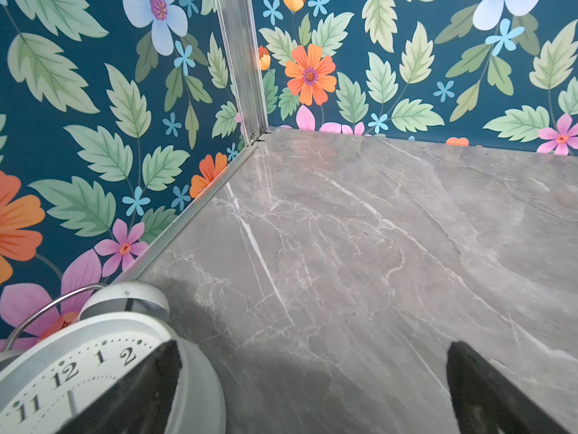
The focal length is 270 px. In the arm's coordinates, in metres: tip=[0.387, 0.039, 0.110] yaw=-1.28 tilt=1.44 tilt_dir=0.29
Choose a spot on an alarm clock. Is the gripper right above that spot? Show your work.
Alarm clock: pixel (65, 378)
Spot straight below the gripper: below the image
Gap right in the image: about -0.124 m
Gap up in the image: about 0.018 m
Image right, in the arm's axes = (cos(yaw), sin(yaw)) = (cos(-1.28), sin(-1.28)) = (0.287, -0.958)
Image up, in the arm's axes = (-sin(yaw), cos(yaw)) = (0.958, 0.287)
Move = gap right * image right + gap up * image up = -0.124 * (0.287, -0.958) + 0.018 * (0.958, 0.287) = (-0.018, 0.124) m
Goal = tip + move = (0.387, 0.039) + (-0.018, 0.124) = (0.369, 0.163) m
Length of the move = sqrt((-0.018)^2 + 0.124^2) = 0.125 m
Lined up (within 0.02 m)? 0.125 >= 0.02, so no
